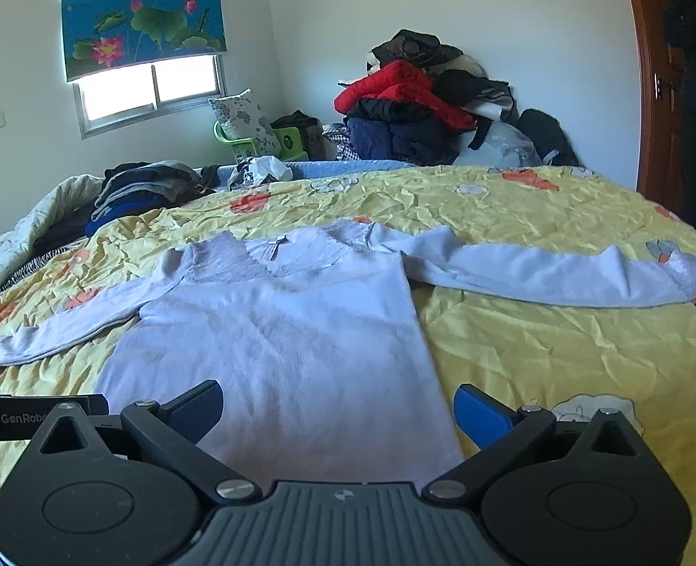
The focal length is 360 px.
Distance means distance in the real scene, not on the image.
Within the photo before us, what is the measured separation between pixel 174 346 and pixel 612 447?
0.325m

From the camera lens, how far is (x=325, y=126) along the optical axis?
1.688 metres

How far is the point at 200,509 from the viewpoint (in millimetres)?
47

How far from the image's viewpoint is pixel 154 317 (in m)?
0.343

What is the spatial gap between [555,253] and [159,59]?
2.453 meters

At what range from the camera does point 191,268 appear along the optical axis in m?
0.438

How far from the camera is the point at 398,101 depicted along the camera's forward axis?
4.660 feet

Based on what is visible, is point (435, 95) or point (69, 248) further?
point (435, 95)

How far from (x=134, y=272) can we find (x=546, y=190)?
71.5cm

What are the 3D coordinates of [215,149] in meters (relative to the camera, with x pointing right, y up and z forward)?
(-0.920, 0.937, 2.279)

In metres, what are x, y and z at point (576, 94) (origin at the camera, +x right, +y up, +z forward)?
(1.231, 1.034, 1.461)

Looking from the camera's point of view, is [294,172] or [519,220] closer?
[519,220]

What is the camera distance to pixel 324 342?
0.921ft

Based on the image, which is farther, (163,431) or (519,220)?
(519,220)

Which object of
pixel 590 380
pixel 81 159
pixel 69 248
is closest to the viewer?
pixel 590 380

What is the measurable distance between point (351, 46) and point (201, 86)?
107.7cm

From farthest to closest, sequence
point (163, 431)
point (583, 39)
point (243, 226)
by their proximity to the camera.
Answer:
point (583, 39), point (243, 226), point (163, 431)

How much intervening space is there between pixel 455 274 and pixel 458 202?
0.271 metres

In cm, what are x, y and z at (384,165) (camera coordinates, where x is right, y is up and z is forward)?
(8.7, 27.9, 81.8)

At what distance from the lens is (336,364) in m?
0.255

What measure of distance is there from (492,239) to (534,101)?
5.790 ft

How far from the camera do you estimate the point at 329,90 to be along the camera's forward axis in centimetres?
237.2

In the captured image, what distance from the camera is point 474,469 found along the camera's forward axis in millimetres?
60
